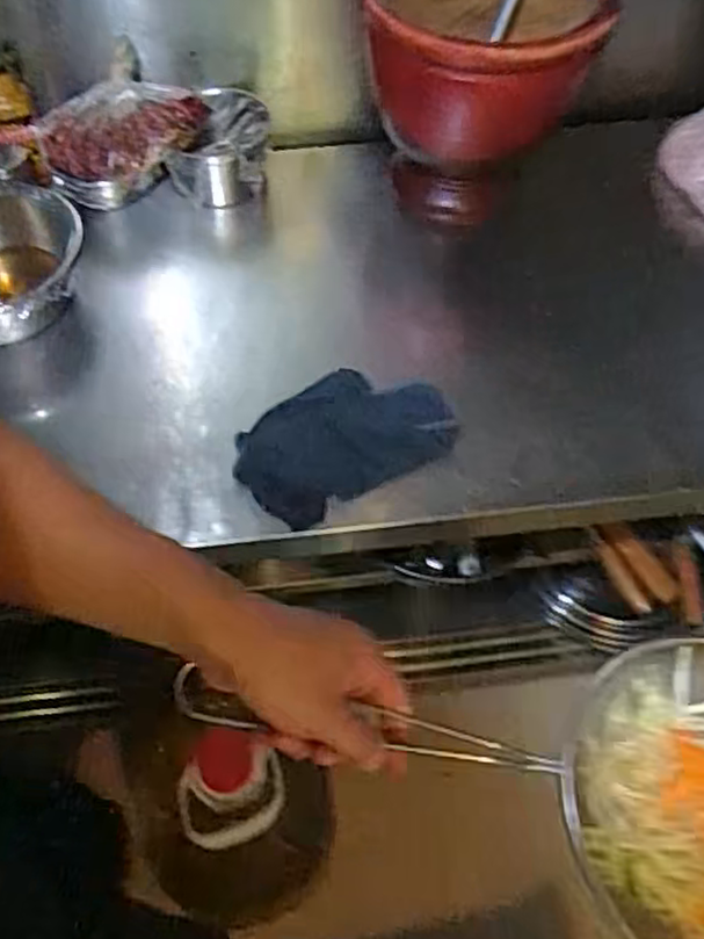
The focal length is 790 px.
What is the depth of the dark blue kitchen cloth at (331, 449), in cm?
77.8
